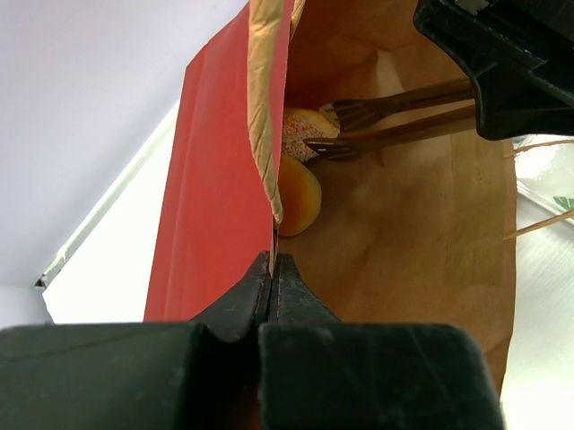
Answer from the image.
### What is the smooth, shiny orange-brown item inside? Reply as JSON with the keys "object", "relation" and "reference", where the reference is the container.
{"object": "smooth orange-brown bun", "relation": "in", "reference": "reddish-brown bag"}

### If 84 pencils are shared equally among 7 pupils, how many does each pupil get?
Each pupil gets 12 pencils.

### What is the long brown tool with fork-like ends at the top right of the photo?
It looks like a pair of tongs with forked tips.

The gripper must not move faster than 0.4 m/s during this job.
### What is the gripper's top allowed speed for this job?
0.4 m/s

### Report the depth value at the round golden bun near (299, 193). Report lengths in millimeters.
351

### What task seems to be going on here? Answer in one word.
Bagging

